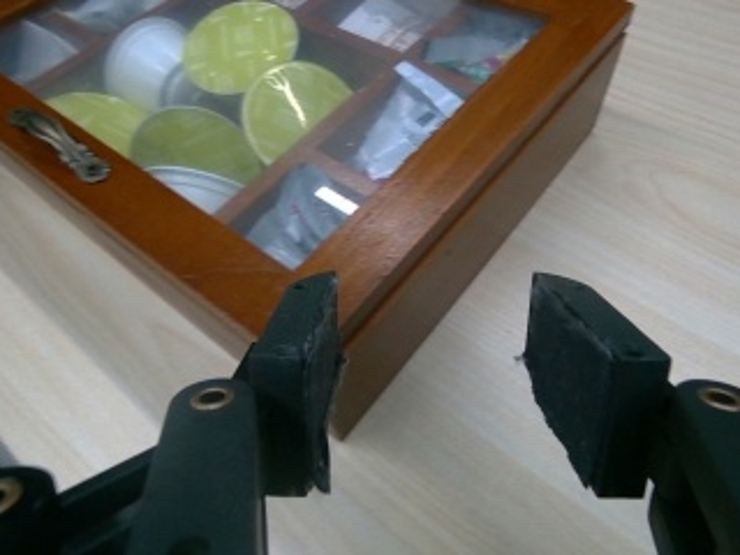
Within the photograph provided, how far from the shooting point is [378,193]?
15.4 cm

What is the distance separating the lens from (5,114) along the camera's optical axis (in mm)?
194

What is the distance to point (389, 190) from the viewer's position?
0.154m

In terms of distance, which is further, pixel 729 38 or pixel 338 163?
pixel 729 38

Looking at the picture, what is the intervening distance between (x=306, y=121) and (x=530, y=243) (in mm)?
106

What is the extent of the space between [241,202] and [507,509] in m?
0.134

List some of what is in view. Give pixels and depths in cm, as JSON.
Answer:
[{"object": "small metal handle", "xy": [61, 144], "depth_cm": 17.4}]

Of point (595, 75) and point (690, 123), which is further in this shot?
point (690, 123)

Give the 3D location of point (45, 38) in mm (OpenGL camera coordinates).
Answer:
(-154, 114, -243)

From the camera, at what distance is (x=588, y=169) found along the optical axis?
9.21 inches

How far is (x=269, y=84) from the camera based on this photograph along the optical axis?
0.211m

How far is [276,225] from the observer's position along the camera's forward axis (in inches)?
6.61

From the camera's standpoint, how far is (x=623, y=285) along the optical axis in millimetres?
199

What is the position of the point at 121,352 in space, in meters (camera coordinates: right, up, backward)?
(-0.100, -0.030, -0.206)

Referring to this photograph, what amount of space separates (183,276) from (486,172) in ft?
0.317

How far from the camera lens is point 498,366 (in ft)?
0.612

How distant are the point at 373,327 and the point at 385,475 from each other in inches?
2.31

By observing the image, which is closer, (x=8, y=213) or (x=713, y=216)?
(x=713, y=216)
